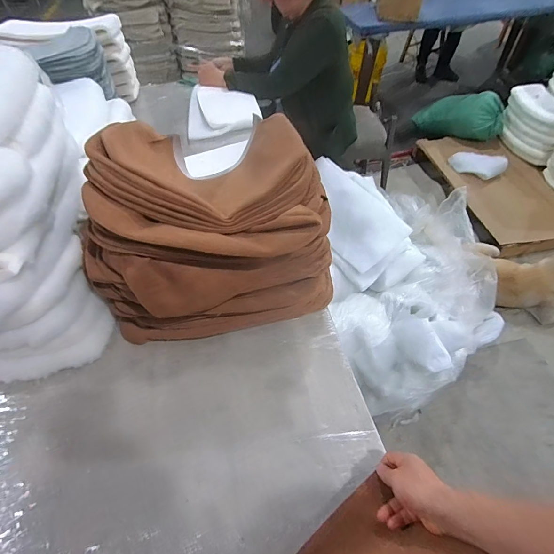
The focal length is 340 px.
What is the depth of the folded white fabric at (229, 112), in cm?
135.7
